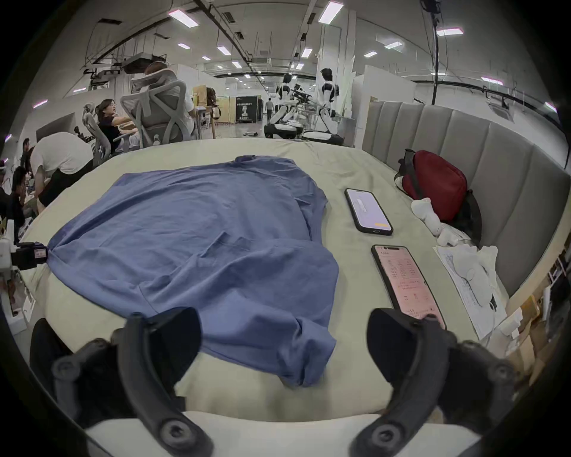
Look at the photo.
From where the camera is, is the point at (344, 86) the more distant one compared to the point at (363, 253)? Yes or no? Yes.
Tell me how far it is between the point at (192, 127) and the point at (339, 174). 1.295 m.
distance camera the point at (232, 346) 0.127 m.
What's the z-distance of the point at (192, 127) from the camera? 1.096 m.
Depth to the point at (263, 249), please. 0.213 m.
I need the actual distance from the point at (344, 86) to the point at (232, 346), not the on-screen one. 3.911 m.
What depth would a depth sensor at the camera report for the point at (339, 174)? 0.490 m.
